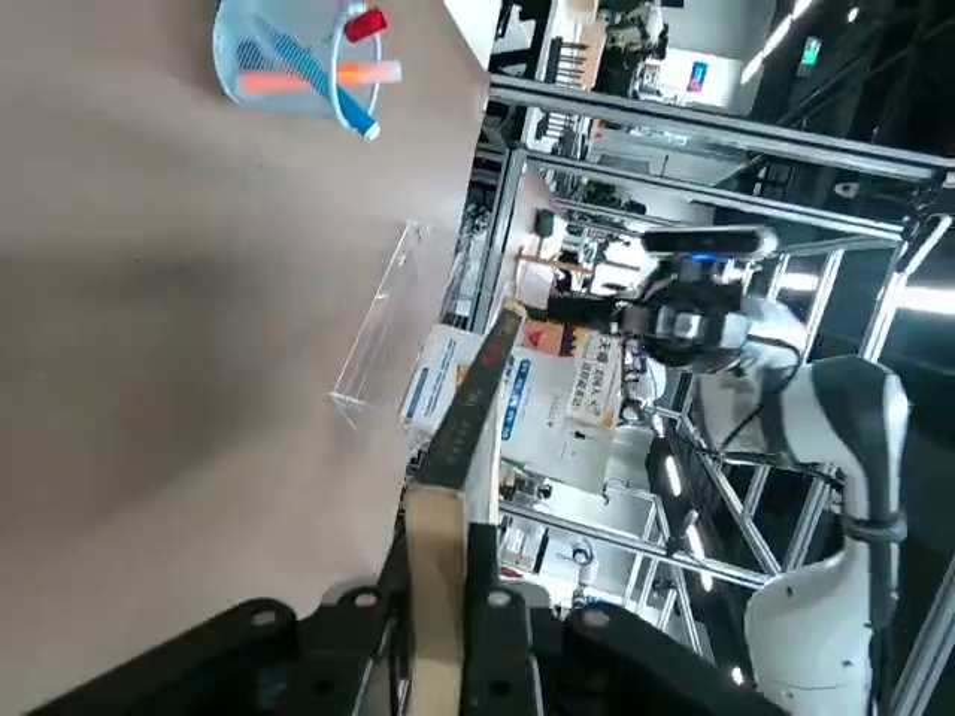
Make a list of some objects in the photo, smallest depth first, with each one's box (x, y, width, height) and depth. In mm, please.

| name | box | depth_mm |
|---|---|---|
| blue pen | [255, 16, 126, 124] | 433 |
| clear plastic cup | [213, 0, 169, 139] | 440 |
| orange marker | [239, 60, 162, 35] | 452 |
| white cardboard box | [401, 325, 212, 167] | 876 |
| clear acrylic tray | [330, 222, 101, 208] | 925 |

